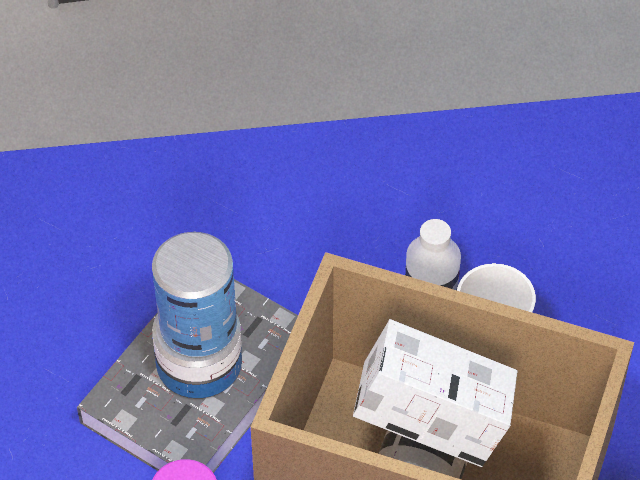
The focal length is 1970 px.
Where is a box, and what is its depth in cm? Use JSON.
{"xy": [436, 393], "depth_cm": 172.8}
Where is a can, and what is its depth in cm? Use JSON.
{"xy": [195, 293], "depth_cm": 178.4}
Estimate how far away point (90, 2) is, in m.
3.328
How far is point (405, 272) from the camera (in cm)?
197.2
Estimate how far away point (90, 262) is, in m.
2.060
